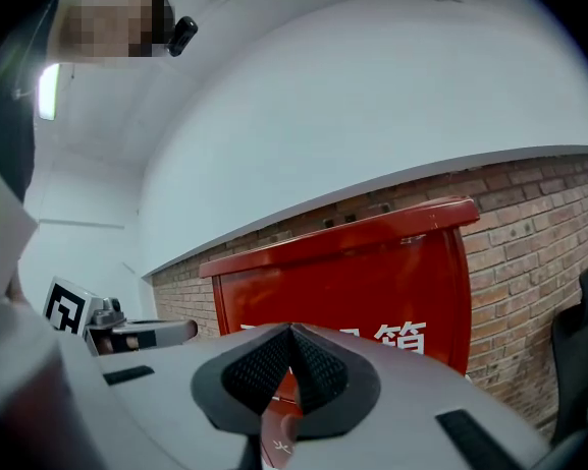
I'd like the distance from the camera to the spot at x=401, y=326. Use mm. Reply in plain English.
The z-distance from the camera to the spot at x=401, y=326 is 102 millimeters.
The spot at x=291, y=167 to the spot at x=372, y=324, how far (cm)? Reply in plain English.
The actual distance between the spot at x=291, y=167 and the spot at x=372, y=324 is close to 47.5 centimeters.
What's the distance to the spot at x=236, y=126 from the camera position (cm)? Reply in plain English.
Looking through the camera, the spot at x=236, y=126 is about 65.2 centimeters away.
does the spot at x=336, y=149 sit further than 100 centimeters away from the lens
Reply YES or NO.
NO.
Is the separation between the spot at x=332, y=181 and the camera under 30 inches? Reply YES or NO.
YES.
